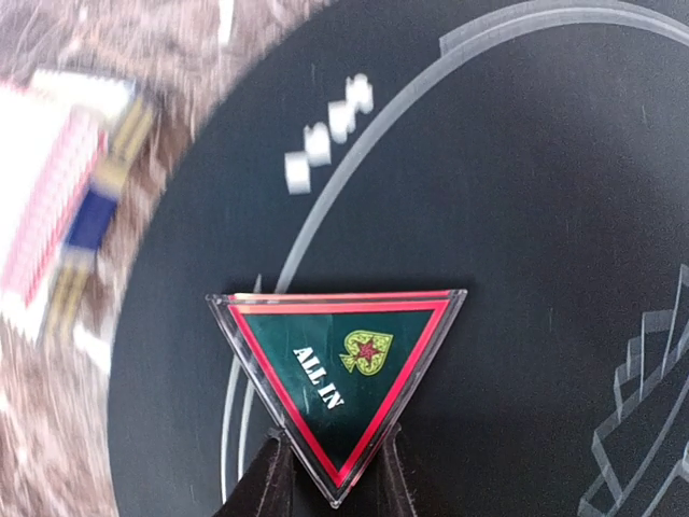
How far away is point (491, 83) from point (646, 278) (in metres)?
0.086

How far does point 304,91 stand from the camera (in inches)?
4.42

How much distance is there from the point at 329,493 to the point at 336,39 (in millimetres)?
145

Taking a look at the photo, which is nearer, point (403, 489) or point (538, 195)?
point (403, 489)

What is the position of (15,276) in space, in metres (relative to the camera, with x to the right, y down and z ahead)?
(-0.097, 0.005, 0.083)

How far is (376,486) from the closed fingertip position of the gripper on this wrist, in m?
0.019

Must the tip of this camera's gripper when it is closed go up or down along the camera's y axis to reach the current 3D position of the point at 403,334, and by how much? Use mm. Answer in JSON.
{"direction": "up", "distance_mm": 32}

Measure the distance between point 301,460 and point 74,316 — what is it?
0.302ft

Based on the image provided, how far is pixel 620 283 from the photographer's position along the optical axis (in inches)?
3.78

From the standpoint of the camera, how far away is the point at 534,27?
0.110 metres

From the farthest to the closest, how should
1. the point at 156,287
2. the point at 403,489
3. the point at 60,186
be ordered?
the point at 156,287, the point at 60,186, the point at 403,489

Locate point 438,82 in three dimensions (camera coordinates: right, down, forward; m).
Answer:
(0.034, -0.058, 0.109)

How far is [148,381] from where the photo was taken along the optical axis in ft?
0.340

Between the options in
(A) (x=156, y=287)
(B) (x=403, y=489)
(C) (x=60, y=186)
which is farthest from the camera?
(A) (x=156, y=287)

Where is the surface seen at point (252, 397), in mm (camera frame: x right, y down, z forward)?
(-24, 40, 101)

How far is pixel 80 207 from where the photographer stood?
9.6cm

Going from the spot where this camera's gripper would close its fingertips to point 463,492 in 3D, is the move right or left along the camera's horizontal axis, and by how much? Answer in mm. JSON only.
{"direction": "right", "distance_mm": 39}

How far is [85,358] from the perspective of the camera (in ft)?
0.355

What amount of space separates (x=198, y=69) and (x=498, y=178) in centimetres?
11.2

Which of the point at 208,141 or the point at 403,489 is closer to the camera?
the point at 403,489

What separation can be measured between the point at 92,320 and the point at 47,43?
15.6 centimetres

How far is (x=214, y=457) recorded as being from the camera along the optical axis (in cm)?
9.9

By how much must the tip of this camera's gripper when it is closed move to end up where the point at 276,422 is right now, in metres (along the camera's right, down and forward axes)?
(-0.017, -0.007, 0.000)

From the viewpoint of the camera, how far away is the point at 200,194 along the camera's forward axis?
0.110 meters

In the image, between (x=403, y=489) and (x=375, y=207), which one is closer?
(x=403, y=489)

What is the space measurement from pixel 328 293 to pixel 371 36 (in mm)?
90

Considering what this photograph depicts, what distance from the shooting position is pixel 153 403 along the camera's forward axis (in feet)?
0.337
